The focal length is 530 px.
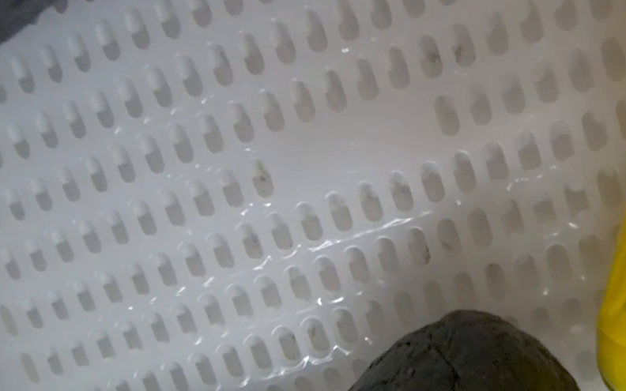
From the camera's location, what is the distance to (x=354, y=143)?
6.07 inches

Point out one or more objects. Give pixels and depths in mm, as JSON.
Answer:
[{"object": "white basket", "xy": [246, 185], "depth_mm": 166}]

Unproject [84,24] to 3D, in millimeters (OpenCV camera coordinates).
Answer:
(-61, -45, 171)

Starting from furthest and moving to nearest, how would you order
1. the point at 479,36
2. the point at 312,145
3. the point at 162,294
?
1. the point at 162,294
2. the point at 312,145
3. the point at 479,36

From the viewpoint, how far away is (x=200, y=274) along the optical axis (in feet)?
0.581

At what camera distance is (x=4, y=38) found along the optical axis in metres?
0.167

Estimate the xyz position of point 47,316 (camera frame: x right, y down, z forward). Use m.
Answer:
(-0.081, 0.036, 0.197)

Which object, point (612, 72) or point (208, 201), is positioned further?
point (208, 201)

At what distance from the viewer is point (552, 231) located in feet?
0.462

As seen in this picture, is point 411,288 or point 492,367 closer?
point 492,367

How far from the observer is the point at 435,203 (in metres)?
0.150

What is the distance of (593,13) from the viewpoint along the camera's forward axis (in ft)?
0.416

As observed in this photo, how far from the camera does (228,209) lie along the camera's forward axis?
0.169 metres

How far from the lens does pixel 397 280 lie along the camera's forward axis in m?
0.158

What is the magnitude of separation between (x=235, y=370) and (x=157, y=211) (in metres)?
0.052

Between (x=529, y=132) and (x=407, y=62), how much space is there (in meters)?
0.039

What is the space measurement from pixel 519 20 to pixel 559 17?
0.035 ft
